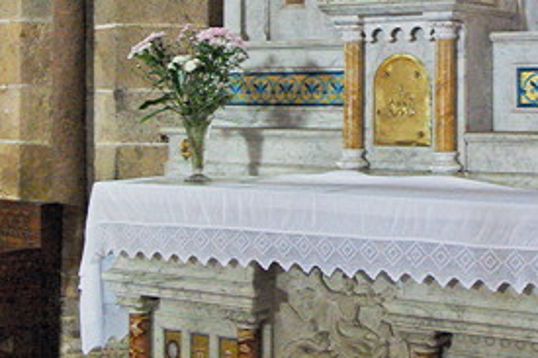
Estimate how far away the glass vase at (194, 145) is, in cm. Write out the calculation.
Opposite edges: (196, 117), (193, 181)
Real size ≈ 28.9 cm
Size in the image = √((196 - 193)² + (181 - 117)²) = 64 px
Focal length ≈ 1160 px
Distance = focal length · real size / size in the image = 1160 · 28.9 / 64 = 523.8 cm
